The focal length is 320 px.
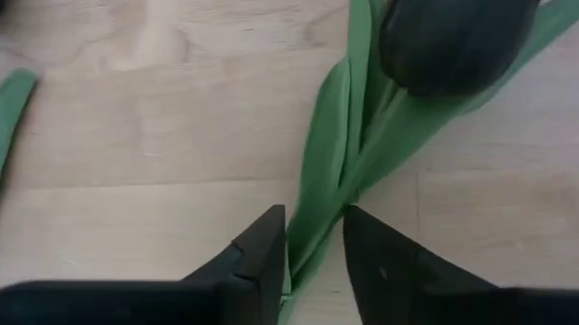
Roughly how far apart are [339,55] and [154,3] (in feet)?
0.241

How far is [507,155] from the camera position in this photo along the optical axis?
0.105 m

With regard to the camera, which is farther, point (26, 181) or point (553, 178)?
point (26, 181)

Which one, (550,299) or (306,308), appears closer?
(550,299)

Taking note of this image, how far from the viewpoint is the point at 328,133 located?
107mm

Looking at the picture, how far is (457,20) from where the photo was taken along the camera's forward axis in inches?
2.89

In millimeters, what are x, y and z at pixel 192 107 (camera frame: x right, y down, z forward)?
(-38, -22, 122)

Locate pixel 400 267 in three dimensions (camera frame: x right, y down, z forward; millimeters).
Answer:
(23, 22, 65)

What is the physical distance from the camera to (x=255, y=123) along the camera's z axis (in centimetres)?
11.9

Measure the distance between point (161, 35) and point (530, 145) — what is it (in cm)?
13.7

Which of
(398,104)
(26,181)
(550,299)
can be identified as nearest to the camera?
(550,299)

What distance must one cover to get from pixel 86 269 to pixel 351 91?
0.138 m

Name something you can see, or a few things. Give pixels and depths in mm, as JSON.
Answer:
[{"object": "leaf", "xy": [326, 213], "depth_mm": 111}]

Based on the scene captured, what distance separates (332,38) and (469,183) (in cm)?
6.9

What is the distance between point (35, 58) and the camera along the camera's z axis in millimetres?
131

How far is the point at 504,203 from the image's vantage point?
0.350 ft

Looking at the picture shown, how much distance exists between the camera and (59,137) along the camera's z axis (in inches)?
5.27

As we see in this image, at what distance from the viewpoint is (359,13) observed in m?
0.106
